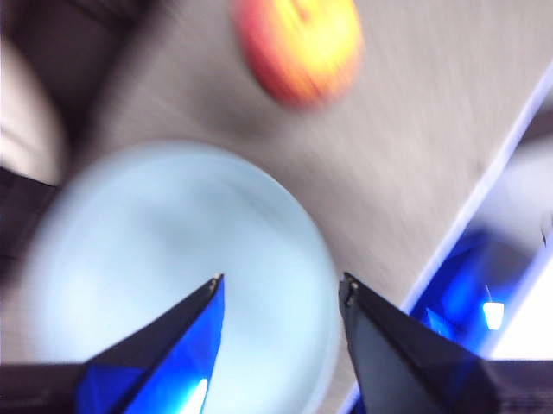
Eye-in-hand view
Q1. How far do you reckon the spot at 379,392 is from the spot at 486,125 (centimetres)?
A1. Estimated: 22.0 centimetres.

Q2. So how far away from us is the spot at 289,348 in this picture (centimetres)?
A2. Approximately 24.2 centimetres.

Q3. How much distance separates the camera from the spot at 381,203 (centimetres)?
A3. The depth is 24.9 centimetres.

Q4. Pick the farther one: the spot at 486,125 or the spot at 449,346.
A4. The spot at 486,125 is deeper.

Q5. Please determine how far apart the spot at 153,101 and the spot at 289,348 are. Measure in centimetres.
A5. Around 19.9 centimetres.

